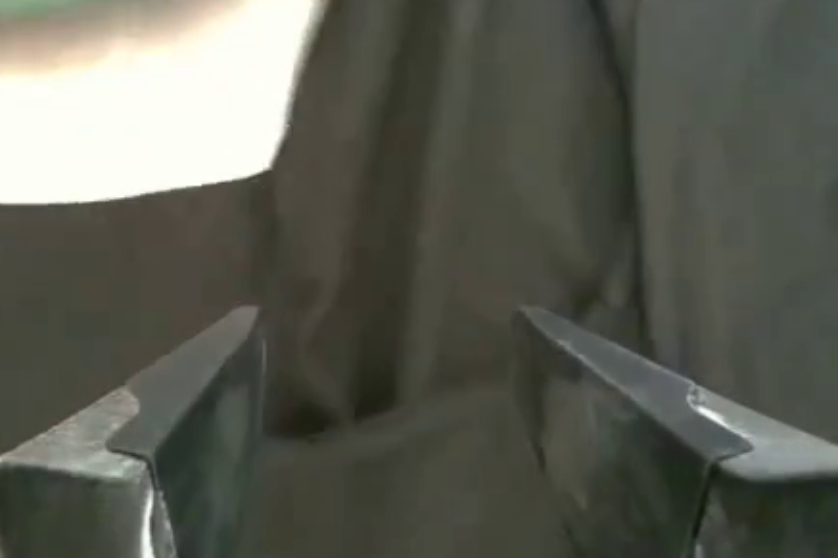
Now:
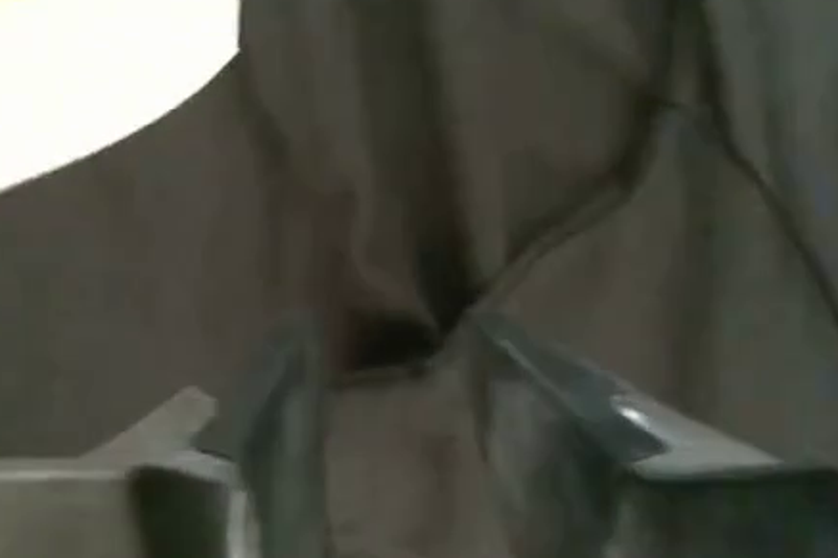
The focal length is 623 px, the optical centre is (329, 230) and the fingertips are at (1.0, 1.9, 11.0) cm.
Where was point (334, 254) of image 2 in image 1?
[283, 336]
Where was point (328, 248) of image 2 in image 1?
[279, 330]
